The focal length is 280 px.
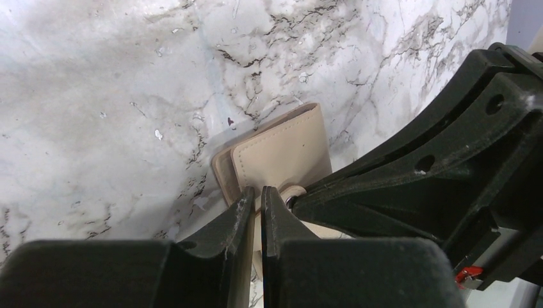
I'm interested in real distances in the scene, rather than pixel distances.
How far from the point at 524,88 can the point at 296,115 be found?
0.370 ft

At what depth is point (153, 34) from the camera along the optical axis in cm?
11.7

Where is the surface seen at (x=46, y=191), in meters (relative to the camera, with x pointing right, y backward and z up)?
(-0.087, -0.105, -0.013)

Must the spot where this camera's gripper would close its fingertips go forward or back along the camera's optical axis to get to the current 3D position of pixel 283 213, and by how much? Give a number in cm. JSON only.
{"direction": "back", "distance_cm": 4.6}

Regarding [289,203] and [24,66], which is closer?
[24,66]

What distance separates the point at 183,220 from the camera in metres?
0.146

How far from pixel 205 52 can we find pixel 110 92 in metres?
0.047

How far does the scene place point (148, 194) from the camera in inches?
5.15

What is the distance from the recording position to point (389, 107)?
0.872 ft

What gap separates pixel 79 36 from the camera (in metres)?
0.101

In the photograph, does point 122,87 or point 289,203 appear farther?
point 289,203

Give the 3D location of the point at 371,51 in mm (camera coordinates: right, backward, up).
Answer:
(79, -226, 87)

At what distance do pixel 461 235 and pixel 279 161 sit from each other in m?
0.096

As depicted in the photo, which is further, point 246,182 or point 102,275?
point 246,182

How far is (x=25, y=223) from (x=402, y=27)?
294 mm

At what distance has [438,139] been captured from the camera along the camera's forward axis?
0.119 m

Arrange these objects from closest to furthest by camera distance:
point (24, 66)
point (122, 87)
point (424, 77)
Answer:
point (24, 66) → point (122, 87) → point (424, 77)

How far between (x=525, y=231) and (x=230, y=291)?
117mm

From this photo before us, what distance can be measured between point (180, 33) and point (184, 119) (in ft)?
0.127

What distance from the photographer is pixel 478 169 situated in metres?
0.111

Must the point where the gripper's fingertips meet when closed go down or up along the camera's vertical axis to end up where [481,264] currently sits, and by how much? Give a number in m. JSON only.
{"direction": "down", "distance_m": 0.029}

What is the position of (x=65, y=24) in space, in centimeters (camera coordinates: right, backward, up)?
(-7.5, -9.8, 4.7)

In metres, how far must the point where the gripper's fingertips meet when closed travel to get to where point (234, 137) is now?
0.034

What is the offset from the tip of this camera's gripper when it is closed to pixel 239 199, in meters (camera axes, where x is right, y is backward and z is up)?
(-0.008, 0.028, 0.000)

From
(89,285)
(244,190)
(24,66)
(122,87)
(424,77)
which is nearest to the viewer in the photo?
(89,285)

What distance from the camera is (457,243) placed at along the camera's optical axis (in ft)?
0.421

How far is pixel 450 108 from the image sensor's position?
0.402ft
